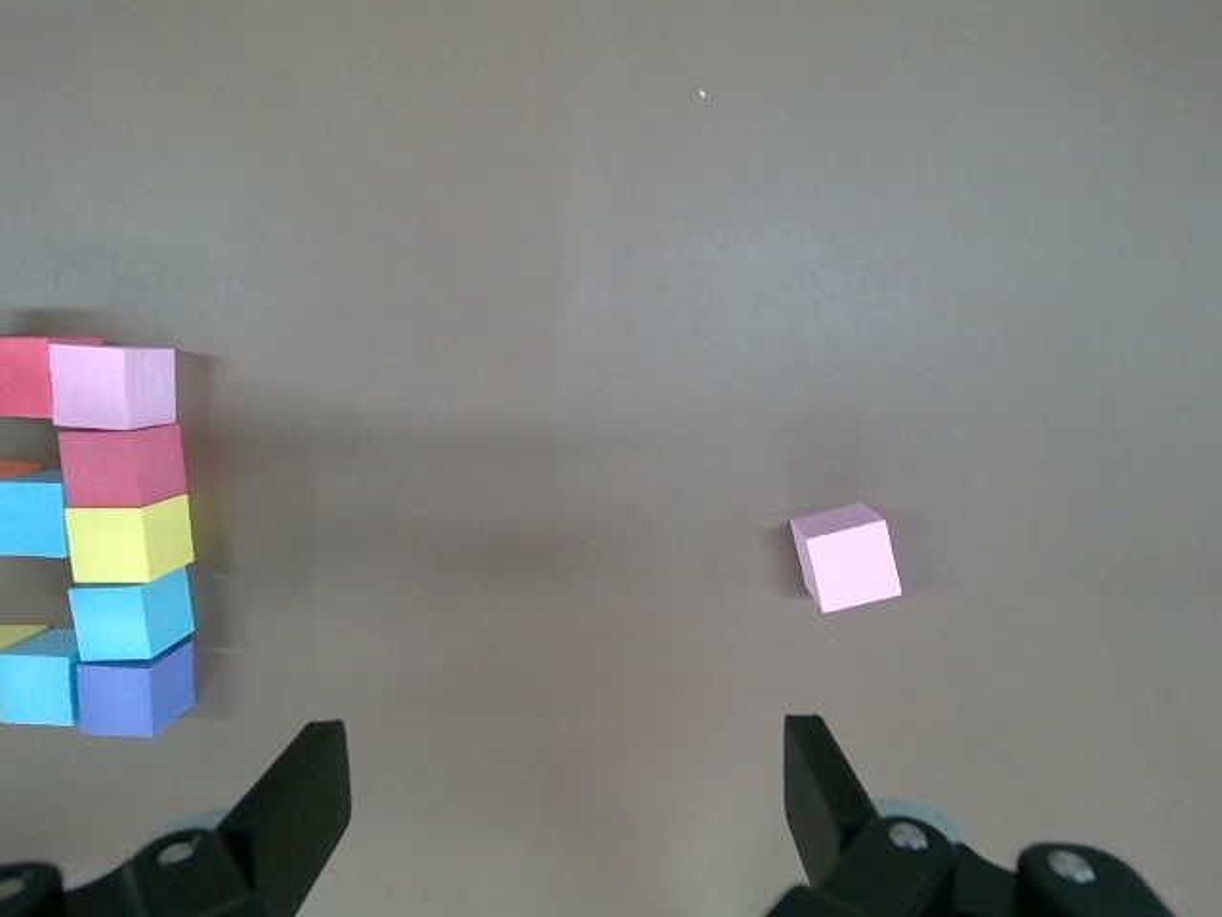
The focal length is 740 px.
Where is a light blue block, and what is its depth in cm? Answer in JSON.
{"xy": [125, 621], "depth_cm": 57.8}
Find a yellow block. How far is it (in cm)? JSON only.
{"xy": [117, 545], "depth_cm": 56.8}
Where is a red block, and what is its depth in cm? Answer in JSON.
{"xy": [117, 469], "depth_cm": 56.0}
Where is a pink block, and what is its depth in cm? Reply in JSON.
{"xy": [842, 543], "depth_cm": 54.7}
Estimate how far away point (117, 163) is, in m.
0.587
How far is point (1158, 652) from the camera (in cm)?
61.0
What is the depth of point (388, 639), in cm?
63.8
